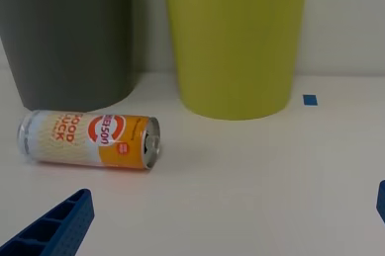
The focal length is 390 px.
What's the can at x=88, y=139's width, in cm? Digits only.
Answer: 5.1
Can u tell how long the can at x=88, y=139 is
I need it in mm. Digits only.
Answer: 140
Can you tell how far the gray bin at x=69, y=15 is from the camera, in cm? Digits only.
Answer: 46.4
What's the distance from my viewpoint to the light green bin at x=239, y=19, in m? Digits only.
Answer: 0.447
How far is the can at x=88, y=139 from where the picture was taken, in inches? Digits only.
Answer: 14.7
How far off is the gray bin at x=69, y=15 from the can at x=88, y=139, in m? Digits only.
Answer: 0.174
